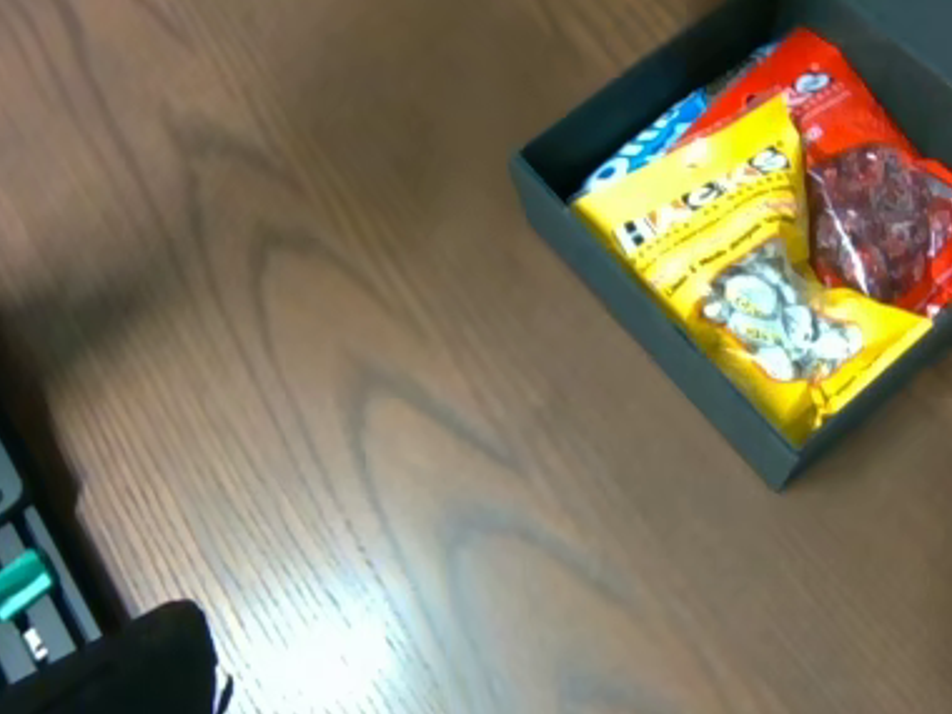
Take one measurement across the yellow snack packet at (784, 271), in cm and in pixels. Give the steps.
Actual size: about 14.0 cm
Edge pixels: (676, 151), (877, 374)
Apparent size = sqrt((877 - 676)^2 + (374 - 151)^2) = 300 px
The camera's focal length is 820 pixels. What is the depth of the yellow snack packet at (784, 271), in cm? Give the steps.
Depth = focal length * actual size / apparent size = 820 * 14.0 / 300 = 38.3 cm
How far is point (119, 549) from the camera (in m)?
0.424
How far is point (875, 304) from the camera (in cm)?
37.0
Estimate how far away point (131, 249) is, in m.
0.484
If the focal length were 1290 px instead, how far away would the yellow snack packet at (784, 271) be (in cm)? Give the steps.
Depth = focal length * actual size / apparent size = 1290 * 14.0 / 300 = 60.2 cm
